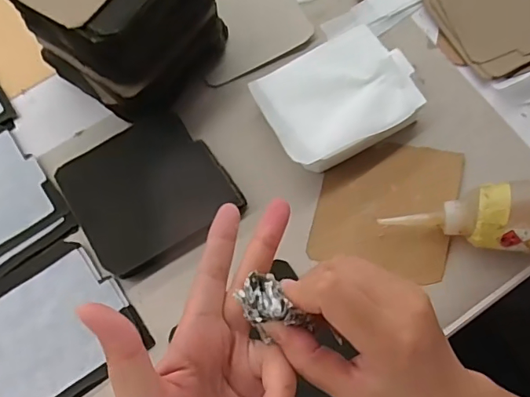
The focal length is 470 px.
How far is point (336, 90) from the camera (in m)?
0.447
